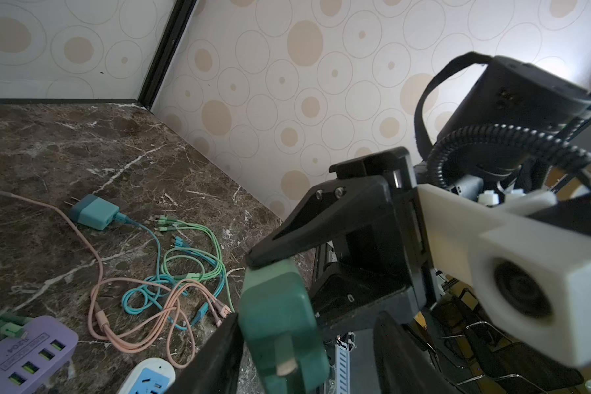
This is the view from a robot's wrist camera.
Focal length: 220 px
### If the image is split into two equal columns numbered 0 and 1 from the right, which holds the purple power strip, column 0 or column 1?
column 1

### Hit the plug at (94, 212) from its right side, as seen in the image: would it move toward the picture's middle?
no

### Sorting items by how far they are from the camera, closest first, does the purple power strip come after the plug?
no

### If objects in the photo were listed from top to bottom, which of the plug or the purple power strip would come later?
the purple power strip

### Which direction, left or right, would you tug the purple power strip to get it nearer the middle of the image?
right

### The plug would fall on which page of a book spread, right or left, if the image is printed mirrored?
right

